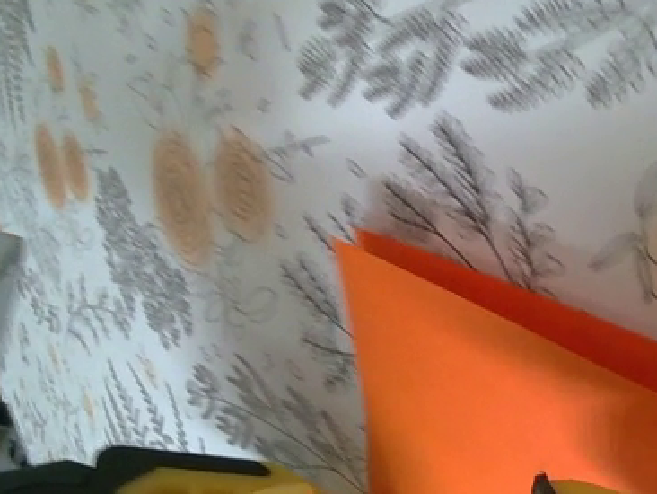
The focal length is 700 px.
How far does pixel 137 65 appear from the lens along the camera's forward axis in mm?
224

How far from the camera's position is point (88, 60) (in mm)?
261

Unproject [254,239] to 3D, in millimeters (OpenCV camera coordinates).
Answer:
(-19, -2, 186)

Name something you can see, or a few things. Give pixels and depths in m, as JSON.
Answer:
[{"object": "paper", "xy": [559, 390], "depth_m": 0.105}]

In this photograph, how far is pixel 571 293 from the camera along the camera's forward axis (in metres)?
0.102

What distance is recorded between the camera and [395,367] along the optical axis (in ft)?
0.462

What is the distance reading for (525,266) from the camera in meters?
0.109

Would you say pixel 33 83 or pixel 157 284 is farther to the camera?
pixel 33 83

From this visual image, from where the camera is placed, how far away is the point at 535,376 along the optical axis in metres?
0.109

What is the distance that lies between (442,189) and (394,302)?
0.026m

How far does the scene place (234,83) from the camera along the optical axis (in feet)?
0.574

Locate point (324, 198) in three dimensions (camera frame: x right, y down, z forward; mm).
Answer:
(-1, -10, 153)

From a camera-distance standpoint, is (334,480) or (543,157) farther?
(334,480)

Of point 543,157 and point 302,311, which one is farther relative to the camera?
point 302,311

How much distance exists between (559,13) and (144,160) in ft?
0.558

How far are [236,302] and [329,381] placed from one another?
4.6 cm

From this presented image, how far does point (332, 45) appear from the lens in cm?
13.8

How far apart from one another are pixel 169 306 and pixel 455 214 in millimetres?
152
